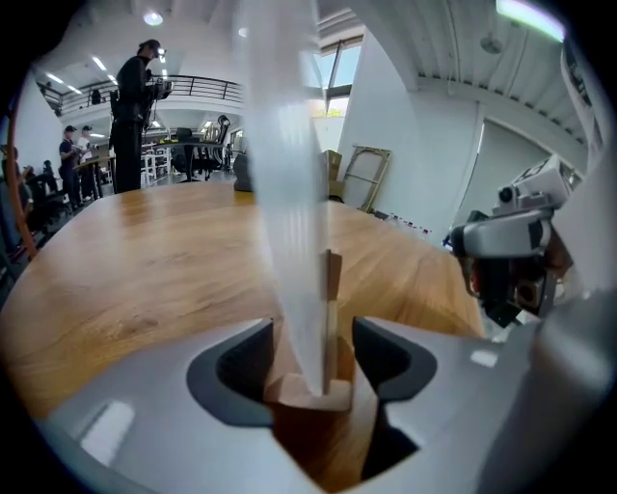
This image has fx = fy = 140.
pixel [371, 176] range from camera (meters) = 2.22
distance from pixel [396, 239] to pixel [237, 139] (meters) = 6.74
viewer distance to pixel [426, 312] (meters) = 0.15
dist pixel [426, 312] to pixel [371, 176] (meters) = 2.60
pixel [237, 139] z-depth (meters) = 4.58
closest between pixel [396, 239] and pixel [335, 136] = pixel [396, 239]
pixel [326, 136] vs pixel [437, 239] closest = pixel [437, 239]
